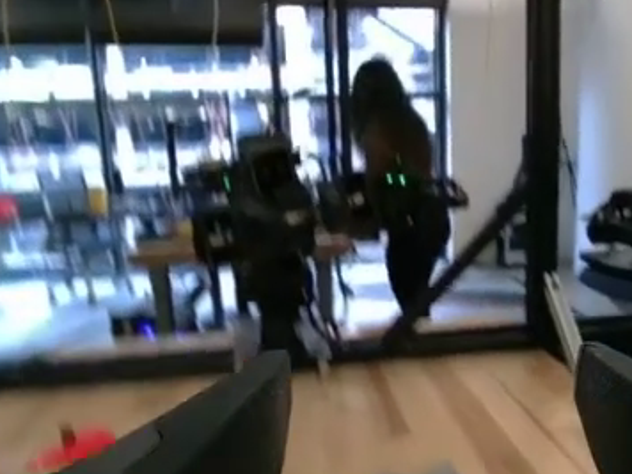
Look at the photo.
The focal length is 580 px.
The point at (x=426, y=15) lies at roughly 462 centimeters from the camera.
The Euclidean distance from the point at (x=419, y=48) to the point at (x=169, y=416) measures 488 centimeters.
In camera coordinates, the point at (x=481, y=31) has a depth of 463 centimeters.
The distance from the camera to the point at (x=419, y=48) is 463 centimeters.
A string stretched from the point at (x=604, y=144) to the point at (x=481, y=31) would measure 134 centimeters.
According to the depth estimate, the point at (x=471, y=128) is 468 centimeters from the camera.
